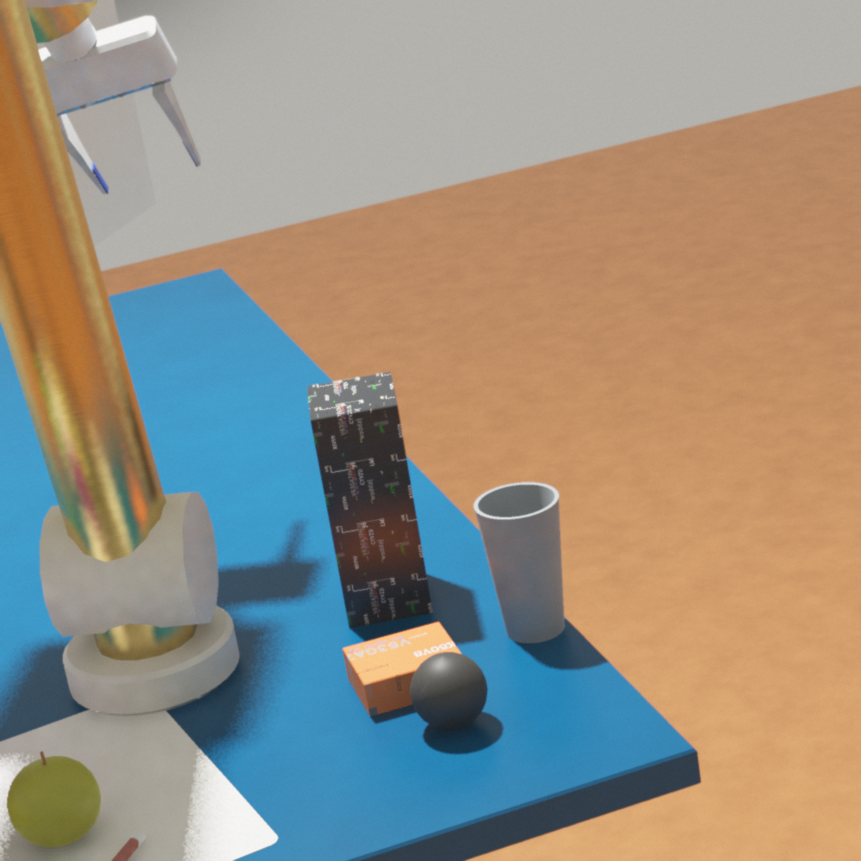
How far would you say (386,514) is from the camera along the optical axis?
1.752 metres

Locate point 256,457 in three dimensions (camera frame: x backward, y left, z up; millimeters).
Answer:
(-2159, 172, -27)

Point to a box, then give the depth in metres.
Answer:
(369,498), 1.745 metres

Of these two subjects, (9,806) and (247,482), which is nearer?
(9,806)

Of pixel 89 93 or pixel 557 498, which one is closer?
pixel 557 498

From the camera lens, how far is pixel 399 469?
1.739 metres

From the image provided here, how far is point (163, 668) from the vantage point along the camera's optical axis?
5.549ft

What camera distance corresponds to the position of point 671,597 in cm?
379.4

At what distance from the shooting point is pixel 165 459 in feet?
7.191

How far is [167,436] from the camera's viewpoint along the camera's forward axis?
225.1 centimetres

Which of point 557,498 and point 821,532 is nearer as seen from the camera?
point 557,498

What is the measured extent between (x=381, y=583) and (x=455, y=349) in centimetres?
335.4

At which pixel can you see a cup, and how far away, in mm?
[524, 558], 1678 mm

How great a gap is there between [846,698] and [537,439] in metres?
1.284

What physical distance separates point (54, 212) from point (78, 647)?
1.293 ft

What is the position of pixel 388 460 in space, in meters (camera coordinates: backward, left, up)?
(-1.735, 0.033, -0.023)

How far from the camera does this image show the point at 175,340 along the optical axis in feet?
8.304

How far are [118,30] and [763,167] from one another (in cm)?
449.2

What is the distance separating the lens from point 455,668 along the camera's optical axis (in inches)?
62.34
